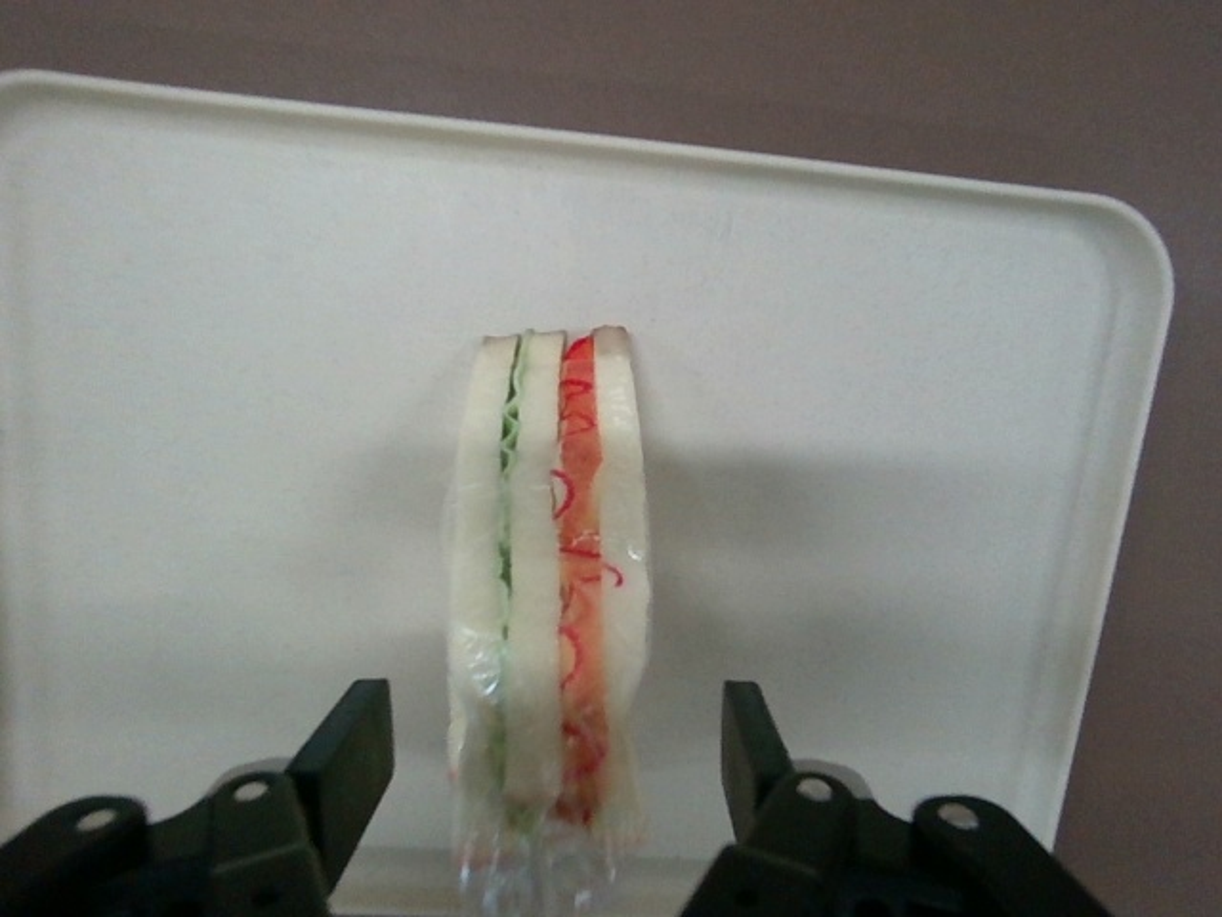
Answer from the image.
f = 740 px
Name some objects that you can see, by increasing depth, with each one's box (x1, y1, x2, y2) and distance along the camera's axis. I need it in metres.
wrapped sandwich: [449, 327, 649, 915]; 0.181 m
white tray: [0, 75, 1172, 913]; 0.251 m

